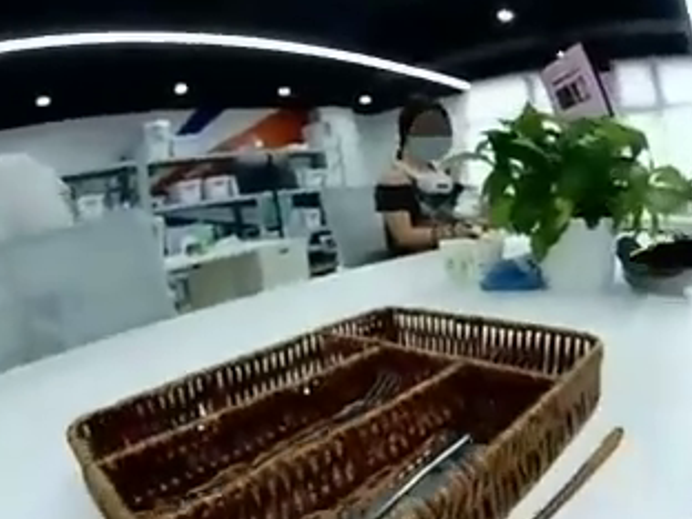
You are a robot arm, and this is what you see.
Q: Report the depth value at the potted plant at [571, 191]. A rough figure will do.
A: About 0.65 m.
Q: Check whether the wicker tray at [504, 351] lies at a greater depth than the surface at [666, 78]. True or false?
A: False.
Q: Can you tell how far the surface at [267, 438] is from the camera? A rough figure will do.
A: About 0.31 m.
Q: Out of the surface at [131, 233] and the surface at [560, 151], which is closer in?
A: The surface at [560, 151].
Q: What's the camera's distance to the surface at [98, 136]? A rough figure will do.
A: About 4.11 m.
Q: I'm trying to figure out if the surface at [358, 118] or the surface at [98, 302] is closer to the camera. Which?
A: The surface at [98, 302].
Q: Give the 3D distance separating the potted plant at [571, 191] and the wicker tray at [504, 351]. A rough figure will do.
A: About 0.37 m.
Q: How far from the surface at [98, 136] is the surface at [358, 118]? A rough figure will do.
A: About 3.05 m.
